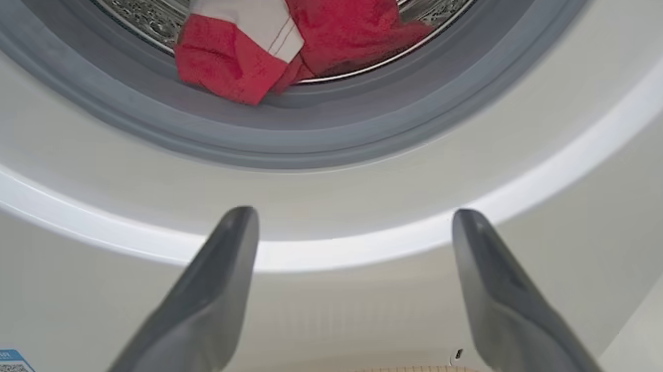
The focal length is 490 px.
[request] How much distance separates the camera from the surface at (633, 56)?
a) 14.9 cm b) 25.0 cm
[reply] b) 25.0 cm
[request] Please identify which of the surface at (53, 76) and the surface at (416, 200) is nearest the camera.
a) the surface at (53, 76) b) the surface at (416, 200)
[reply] a) the surface at (53, 76)
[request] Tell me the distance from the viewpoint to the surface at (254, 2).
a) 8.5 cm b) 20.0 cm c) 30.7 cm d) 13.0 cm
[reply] c) 30.7 cm
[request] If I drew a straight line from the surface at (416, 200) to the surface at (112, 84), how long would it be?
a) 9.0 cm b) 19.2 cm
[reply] b) 19.2 cm
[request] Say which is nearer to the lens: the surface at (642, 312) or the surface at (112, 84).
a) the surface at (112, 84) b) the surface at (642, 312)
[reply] a) the surface at (112, 84)
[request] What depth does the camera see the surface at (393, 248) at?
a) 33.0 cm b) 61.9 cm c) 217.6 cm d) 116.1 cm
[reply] a) 33.0 cm
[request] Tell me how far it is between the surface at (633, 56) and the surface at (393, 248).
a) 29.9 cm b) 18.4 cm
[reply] b) 18.4 cm
